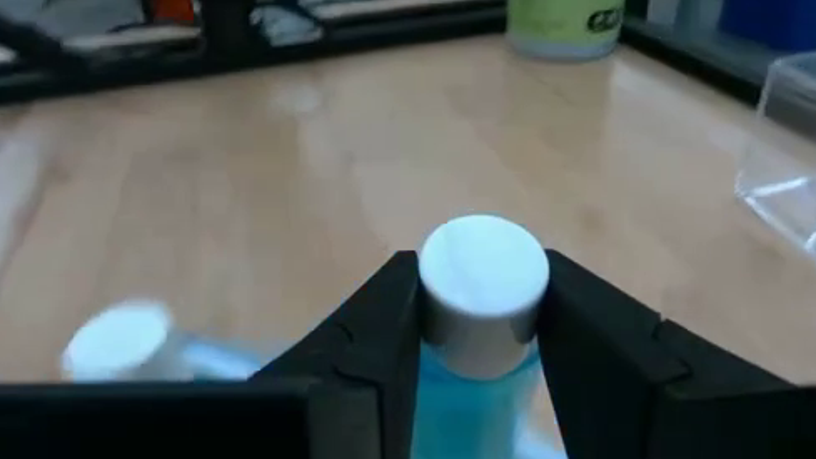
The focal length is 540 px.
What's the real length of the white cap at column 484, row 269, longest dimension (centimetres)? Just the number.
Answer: 2.9
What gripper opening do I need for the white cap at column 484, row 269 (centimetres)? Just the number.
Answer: 1.9
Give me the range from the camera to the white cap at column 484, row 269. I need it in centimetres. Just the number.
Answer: 9.3
